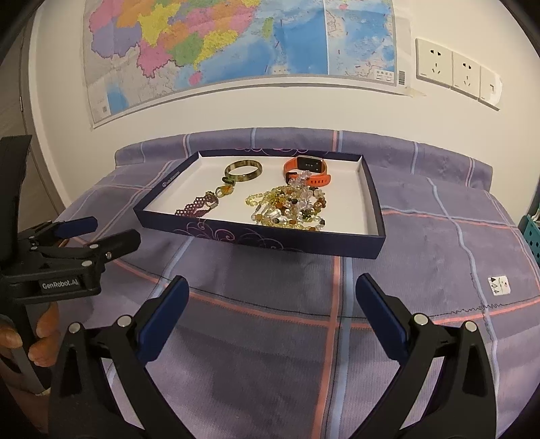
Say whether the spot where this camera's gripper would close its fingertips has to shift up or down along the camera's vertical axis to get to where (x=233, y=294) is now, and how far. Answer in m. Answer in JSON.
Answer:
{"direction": "down", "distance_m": 0.031}

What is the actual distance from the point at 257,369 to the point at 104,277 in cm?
20.6

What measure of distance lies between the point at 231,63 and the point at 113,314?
0.458m

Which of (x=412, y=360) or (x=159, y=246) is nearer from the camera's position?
(x=412, y=360)

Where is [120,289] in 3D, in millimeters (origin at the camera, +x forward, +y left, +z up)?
(172, 165, -78)

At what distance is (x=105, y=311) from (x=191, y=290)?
0.109 meters

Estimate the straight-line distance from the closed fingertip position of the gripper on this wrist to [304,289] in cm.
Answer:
5.4

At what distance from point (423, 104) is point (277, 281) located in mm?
423

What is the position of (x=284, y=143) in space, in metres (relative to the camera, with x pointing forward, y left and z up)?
(0.396, -0.026, 0.150)

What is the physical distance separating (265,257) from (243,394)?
12.9 cm

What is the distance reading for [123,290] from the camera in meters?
0.171

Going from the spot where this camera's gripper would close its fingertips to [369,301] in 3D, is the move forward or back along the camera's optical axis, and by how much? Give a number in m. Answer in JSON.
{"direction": "back", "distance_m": 0.039}

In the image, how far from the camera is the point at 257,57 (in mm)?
315

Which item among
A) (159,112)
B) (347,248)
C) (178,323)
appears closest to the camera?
(178,323)

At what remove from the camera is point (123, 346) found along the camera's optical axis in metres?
0.047

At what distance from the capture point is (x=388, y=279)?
16.4 centimetres

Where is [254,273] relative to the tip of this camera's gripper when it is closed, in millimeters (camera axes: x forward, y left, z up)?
(58, 17, -15)

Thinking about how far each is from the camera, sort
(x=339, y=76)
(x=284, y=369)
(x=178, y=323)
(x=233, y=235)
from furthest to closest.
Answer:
(x=339, y=76)
(x=233, y=235)
(x=178, y=323)
(x=284, y=369)

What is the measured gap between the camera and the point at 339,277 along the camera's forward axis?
174 millimetres

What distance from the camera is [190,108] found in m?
0.415

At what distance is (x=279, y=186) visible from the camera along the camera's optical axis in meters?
0.271

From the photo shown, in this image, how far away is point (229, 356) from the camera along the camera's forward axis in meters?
0.127

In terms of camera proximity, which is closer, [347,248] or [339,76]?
[347,248]

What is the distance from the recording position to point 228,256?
206mm

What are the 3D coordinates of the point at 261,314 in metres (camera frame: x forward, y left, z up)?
(0.154, 0.008, -0.078)

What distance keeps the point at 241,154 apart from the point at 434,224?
327mm

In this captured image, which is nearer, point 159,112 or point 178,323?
point 178,323
